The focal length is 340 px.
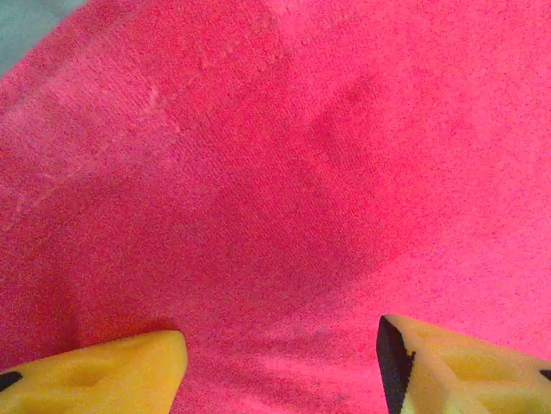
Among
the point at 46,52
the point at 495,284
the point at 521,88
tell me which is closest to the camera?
the point at 46,52

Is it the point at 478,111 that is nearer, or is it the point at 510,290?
the point at 478,111

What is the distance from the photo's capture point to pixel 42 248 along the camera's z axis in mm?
69

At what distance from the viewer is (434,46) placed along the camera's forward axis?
7.4 cm

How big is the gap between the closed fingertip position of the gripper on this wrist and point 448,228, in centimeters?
5.6

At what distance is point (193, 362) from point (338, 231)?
51 millimetres

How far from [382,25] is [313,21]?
15mm

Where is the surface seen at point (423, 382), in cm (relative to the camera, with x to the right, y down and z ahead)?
(3.0, 3.4, 6.6)

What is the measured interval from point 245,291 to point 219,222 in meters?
0.020

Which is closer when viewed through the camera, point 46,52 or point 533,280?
point 46,52

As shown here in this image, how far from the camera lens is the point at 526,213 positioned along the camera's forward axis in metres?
0.098

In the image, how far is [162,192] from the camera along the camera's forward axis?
0.232 ft

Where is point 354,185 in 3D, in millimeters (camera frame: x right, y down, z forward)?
(20, -5, 81)

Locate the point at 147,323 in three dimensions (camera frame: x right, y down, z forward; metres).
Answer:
(-0.030, 0.028, 0.081)

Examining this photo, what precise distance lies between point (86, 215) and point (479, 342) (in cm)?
8.8

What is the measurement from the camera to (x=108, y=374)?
0.215 feet

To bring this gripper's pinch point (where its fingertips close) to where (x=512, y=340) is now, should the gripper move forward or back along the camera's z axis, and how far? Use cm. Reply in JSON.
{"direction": "forward", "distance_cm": 2.2}

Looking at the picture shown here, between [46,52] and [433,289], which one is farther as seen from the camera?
[433,289]

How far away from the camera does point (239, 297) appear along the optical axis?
0.085m

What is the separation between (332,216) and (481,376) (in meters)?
0.045

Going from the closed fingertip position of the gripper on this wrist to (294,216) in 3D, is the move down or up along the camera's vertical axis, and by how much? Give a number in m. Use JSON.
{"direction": "up", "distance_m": 0.033}

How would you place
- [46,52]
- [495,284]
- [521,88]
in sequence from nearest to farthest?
[46,52], [521,88], [495,284]

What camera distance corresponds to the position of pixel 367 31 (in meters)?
0.070

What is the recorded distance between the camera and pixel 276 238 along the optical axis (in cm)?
8.2

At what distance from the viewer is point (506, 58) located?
3.12 inches

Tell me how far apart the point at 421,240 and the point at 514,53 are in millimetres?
50

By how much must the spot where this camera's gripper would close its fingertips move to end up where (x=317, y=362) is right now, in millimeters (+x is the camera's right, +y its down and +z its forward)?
(12, 10, 4)
